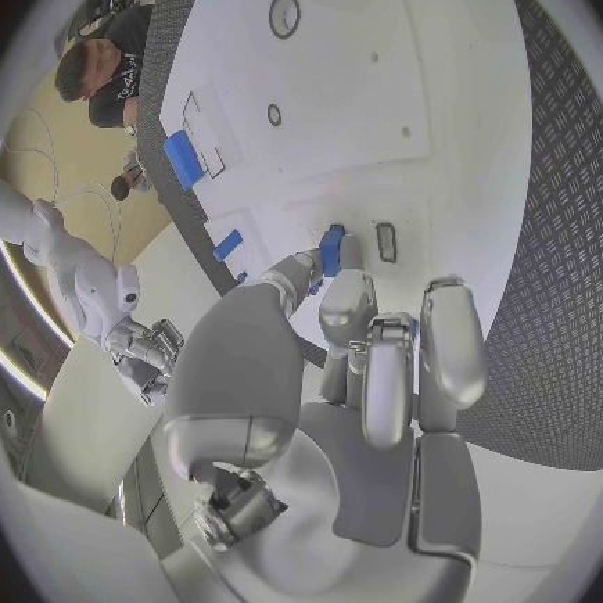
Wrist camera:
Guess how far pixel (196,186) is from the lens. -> ~25.5 cm
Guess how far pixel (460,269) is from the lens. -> ~8.6 cm
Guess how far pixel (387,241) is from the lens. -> ~10.6 cm
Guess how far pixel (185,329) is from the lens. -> ~127.2 cm
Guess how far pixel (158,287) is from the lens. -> ~113.0 cm
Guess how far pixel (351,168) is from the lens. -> ~9.6 cm
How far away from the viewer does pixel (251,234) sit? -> ~20.8 cm
